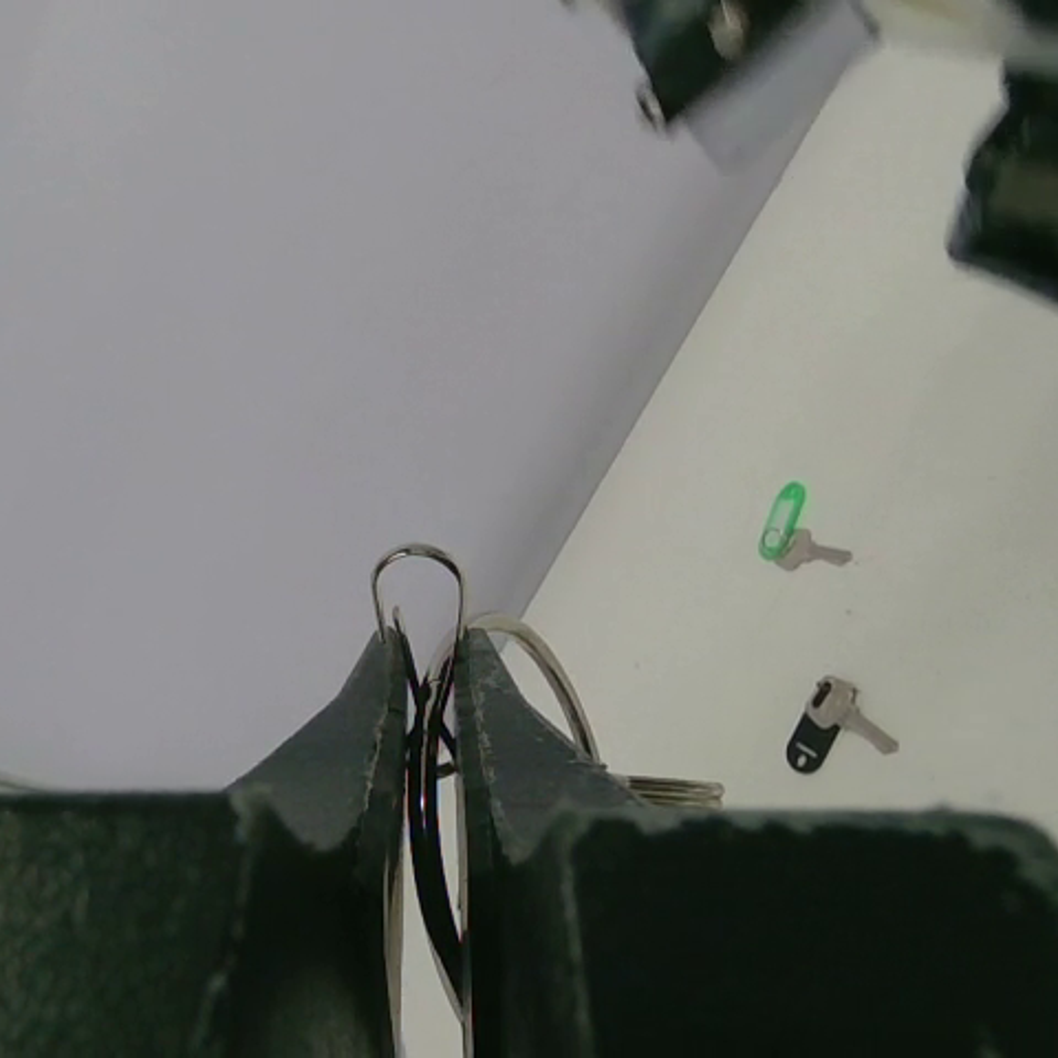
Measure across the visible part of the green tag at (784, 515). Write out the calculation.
True size ≈ 4.9 cm
Endpoints: (768, 558), (797, 481)
Size in the image = √((797 - 768)² + (558 - 481)²) = 82 px
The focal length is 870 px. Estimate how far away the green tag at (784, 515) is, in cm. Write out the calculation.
Distance = focal length · true size / size in the image = 870 · 4.9 / 82 = 52.0 cm
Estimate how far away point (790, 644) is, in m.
0.466
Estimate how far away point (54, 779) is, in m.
0.753
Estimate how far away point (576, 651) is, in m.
0.658
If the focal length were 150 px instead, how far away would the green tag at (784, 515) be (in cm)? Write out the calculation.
Distance = focal length · true size / size in the image = 150 · 4.9 / 82 = 9.0 cm
